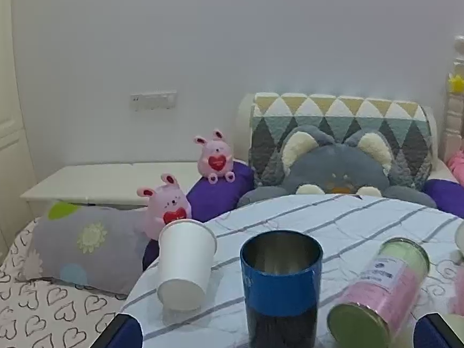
| estimated width of the white paper cup near (x=189, y=244) | 5.8 cm. |
| deeper of the white paper cup near (x=189, y=244) and the blue-and-black cylindrical cup near (x=281, y=264) | The white paper cup. |
